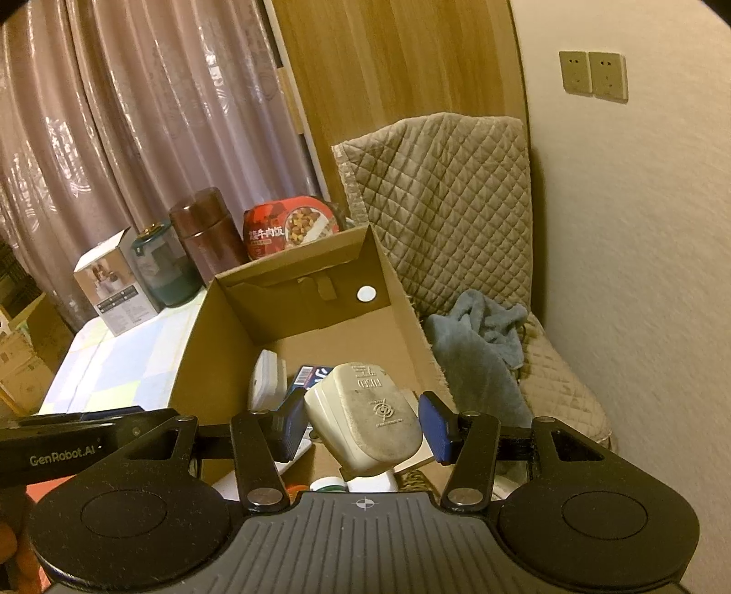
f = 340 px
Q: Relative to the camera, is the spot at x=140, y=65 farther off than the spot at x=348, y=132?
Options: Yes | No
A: Yes
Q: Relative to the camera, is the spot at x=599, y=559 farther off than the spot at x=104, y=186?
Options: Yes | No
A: No
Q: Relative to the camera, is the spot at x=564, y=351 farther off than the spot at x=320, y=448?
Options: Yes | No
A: Yes
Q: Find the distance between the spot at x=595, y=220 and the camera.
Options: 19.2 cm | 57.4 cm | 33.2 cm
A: 57.4 cm
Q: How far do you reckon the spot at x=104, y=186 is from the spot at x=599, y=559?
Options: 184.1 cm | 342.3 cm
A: 184.1 cm
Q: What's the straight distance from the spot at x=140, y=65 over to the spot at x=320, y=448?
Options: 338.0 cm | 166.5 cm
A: 166.5 cm
